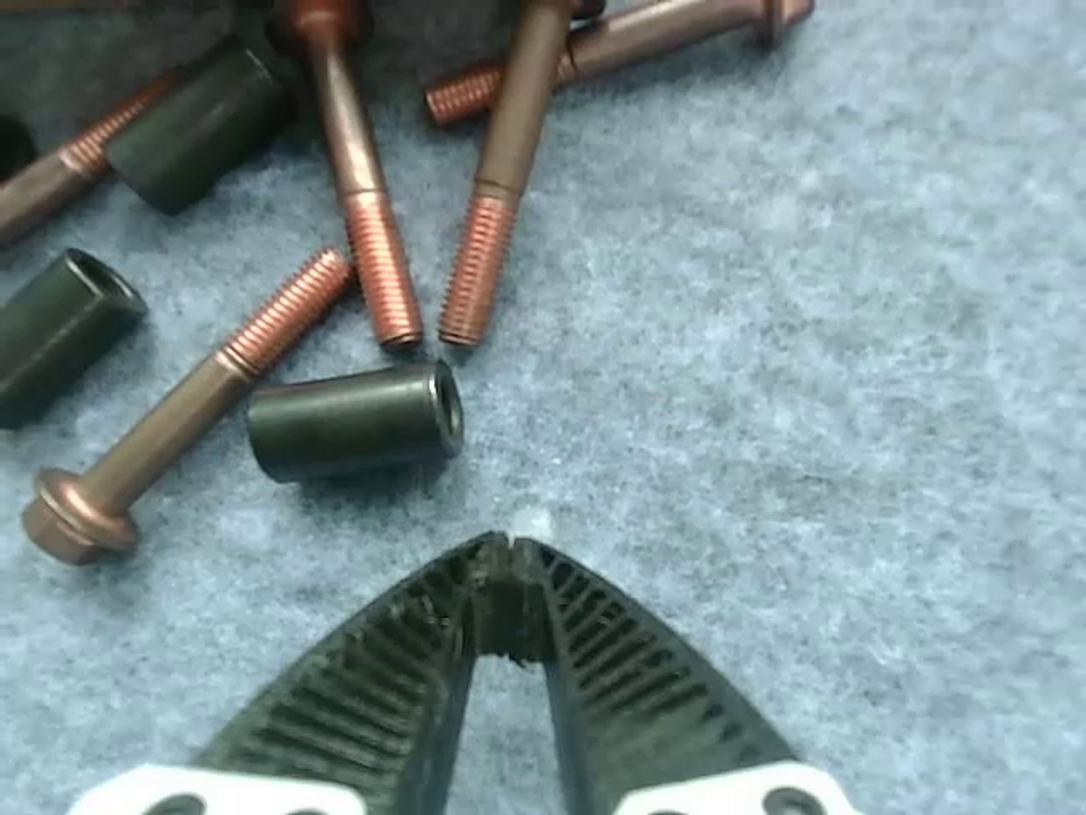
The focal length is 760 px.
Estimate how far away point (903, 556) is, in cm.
13.2
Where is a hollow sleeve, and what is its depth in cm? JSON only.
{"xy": [353, 423], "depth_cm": 13.1}
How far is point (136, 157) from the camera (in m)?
0.144
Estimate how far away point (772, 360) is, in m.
0.139
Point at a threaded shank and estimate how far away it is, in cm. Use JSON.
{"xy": [85, 153], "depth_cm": 15.4}
